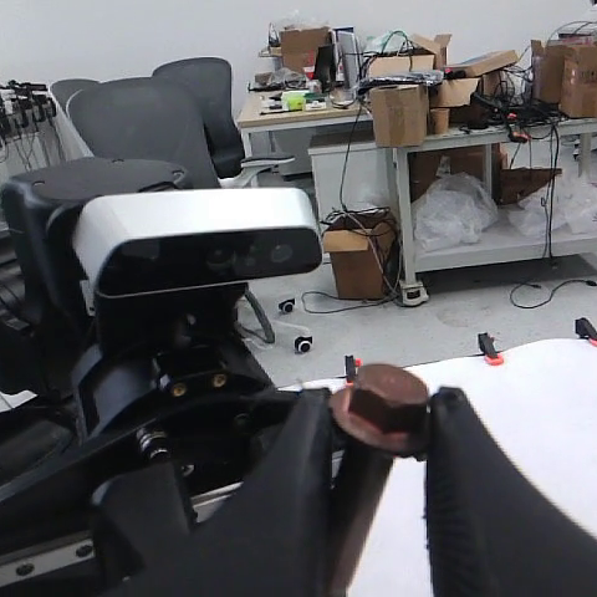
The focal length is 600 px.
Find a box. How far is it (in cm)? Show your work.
Location: (399, 106)
Edges: (399, 86), (399, 146)
Span in pixels = 146 - 86 = 60 px
True span ≈ 20.2 cm
Depth = focal length * true span / span in pixels = 600 * 20.2 / 60 = 202.0 cm
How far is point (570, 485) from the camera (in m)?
0.506
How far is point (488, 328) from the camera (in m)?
2.202
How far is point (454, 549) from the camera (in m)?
0.072
